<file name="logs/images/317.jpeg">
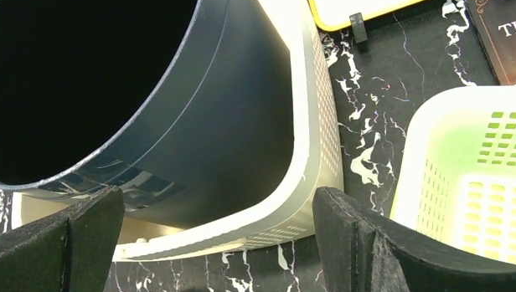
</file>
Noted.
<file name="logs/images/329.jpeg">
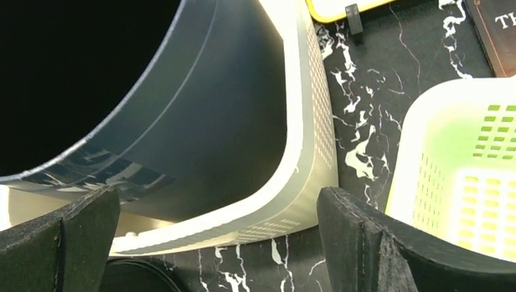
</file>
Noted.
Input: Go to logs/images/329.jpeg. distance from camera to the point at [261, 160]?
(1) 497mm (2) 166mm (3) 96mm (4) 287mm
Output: (4) 287mm
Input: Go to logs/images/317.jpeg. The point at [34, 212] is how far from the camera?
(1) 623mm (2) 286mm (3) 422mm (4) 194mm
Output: (2) 286mm
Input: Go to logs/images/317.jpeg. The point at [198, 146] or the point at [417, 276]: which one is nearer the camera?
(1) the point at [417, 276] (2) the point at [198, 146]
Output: (1) the point at [417, 276]
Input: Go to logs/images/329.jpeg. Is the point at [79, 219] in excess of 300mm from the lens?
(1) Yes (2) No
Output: (2) No
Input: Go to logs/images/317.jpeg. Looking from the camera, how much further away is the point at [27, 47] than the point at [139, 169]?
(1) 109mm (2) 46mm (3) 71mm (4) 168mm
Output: (1) 109mm
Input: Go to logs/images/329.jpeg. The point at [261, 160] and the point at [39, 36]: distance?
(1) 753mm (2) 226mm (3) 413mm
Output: (2) 226mm
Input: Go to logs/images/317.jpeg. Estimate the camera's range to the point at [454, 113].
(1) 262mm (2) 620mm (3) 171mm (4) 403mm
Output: (1) 262mm
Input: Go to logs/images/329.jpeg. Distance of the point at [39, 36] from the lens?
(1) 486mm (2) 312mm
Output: (2) 312mm
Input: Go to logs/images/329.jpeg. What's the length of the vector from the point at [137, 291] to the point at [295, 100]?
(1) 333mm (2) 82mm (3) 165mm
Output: (1) 333mm
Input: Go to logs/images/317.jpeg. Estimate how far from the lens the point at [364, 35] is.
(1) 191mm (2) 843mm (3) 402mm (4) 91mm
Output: (3) 402mm
